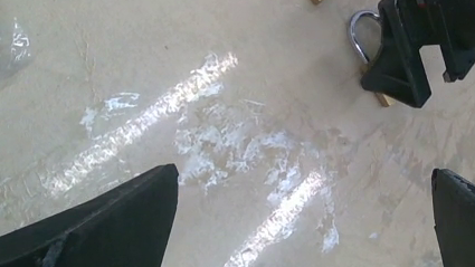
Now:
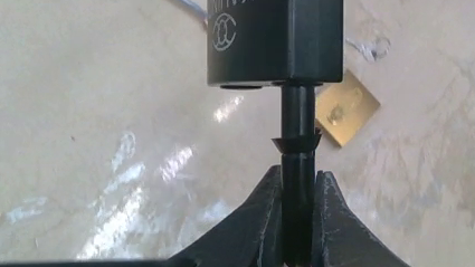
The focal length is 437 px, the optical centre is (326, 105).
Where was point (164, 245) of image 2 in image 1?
[232, 158]
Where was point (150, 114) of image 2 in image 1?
[232, 40]
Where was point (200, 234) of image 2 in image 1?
[262, 155]
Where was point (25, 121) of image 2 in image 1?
[127, 22]
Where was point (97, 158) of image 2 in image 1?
[185, 69]
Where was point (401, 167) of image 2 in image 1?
[432, 135]
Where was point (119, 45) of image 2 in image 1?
out of view
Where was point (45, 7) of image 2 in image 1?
out of view
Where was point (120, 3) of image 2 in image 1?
out of view
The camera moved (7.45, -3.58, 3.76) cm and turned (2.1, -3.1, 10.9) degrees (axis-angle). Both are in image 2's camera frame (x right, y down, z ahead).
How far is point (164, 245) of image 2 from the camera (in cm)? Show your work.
Same point in image 1: (232, 158)
Lens distortion: small
Corrected for the turn = (232, 158) rotated by (-2.1, 3.1, -10.9) degrees = (269, 188)
Shift in x = 269 - 164 = 105 px
Pixels from centre = 269 - 326 = -57 px
Depth = (focal length · move right - pixels from centre · move ahead) / shift = (437 · 7.45 - (-57) · 3.76) / 105 = (3255.65 - (-214.32)) / 105 = 3469.97 / 105 = 33.0 cm
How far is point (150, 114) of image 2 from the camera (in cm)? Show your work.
Same point in image 1: (232, 40)
Lens distortion: small
Corrected for the turn = (232, 40) rotated by (-2.1, 3.1, -10.9) degrees = (248, 73)
Shift in x = 248 - 150 = 98 px
Pixels from centre = 248 - 326 = -78 px
Depth = (focal length · move right - pixels from centre · move ahead) / shift = (437 · 7.45 - (-78) · 3.76) / 98 = (3255.65 - (-293.28)) / 98 = 3548.93 / 98 = 36.2 cm
